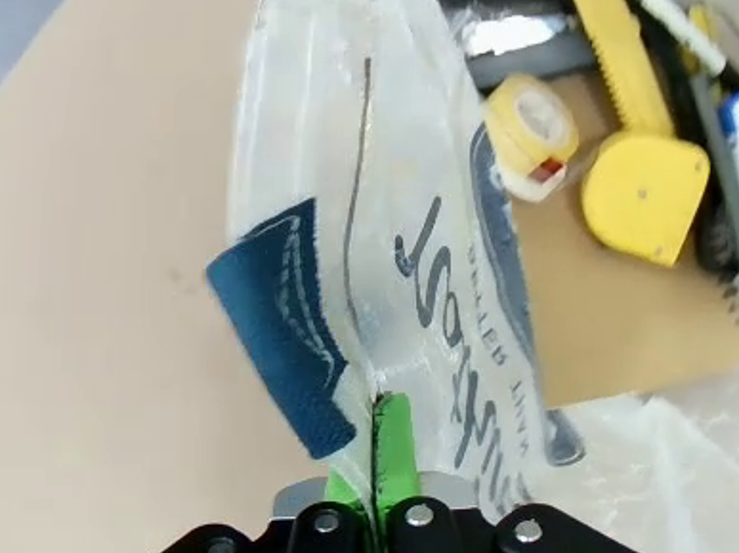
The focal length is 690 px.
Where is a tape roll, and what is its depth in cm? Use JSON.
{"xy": [527, 136], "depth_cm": 30.7}
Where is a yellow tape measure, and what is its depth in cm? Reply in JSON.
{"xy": [644, 185], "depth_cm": 30.5}
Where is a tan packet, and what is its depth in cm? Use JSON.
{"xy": [640, 321], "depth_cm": 32.2}
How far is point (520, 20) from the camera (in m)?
0.334
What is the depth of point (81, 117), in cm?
38.5
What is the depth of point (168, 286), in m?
0.395
